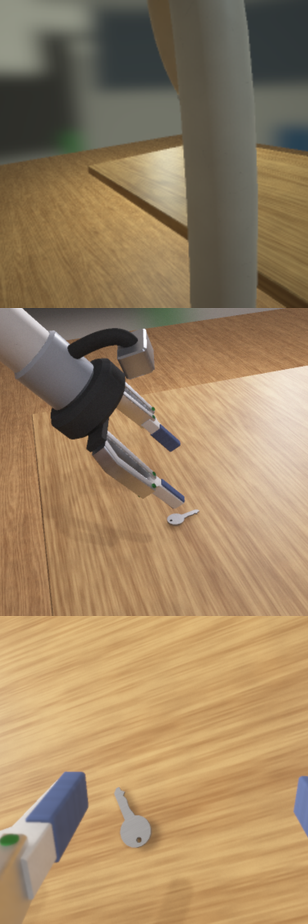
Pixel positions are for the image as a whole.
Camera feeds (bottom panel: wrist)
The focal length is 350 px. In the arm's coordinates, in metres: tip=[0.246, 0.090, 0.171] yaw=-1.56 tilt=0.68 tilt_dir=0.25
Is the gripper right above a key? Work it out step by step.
Key: at (132, 823)
Where the gripper would land if lowered straight down: (219, 825)
Offset right in the picture ~ -0.060 m
Offset up in the picture ~ 0.001 m
Picture right, in the arm's axes = (cos(yaw), sin(yaw)) = (cos(-1.56), sin(-1.56)) = (0.011, -1.000)
Picture up, in the arm's axes = (-sin(yaw), cos(yaw)) = (1.000, 0.011)
Move = offset right * picture right + offset up * picture up = -0.060 * (0.011, -1.000) + 0.001 * (1.000, 0.011) = (0.000, 0.060) m
New position = tip + move = (0.246, 0.090) + (0.000, 0.060) = (0.246, 0.150) m
Distance to move = sqrt(0.000**2 + 0.060**2) = 0.060 m
Lined up (within 0.02 m)? 0.060 >= 0.02, so no
